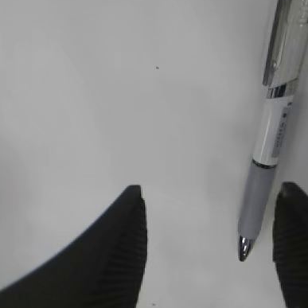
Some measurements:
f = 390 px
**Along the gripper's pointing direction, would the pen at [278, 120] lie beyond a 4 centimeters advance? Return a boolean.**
true

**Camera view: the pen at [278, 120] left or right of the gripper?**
right

